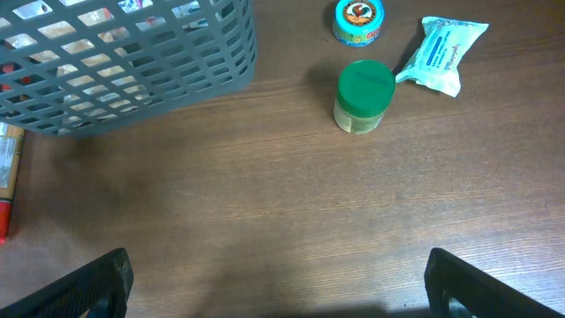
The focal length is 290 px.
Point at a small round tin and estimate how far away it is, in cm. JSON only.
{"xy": [359, 13], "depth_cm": 42.6}
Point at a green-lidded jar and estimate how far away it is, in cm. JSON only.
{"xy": [365, 87], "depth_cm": 33.5}
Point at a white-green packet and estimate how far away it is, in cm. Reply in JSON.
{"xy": [452, 34], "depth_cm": 39.8}
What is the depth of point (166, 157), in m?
0.432
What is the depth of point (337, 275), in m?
0.358
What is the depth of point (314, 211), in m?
0.384
